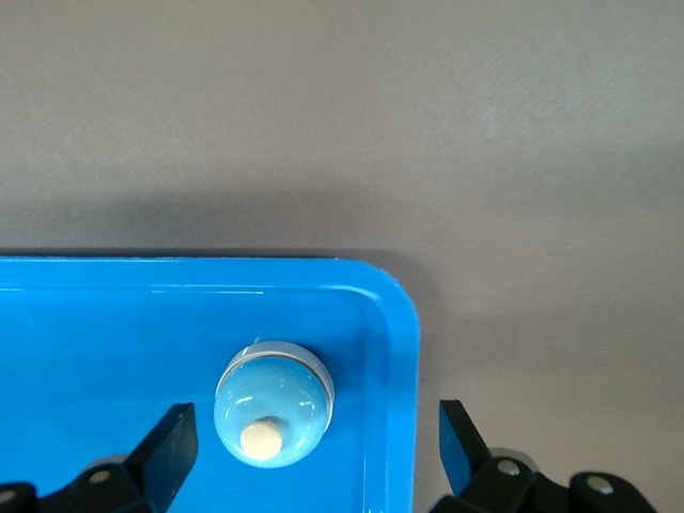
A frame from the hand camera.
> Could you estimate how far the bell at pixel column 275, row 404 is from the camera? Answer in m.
0.198 m
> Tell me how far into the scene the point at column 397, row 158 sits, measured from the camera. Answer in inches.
8.1 in
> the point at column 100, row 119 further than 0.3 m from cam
No
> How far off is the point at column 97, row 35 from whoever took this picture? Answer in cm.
19.9 cm
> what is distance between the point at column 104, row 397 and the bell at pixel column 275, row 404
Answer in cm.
11.5 cm
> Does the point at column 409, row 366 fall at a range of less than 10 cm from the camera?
No
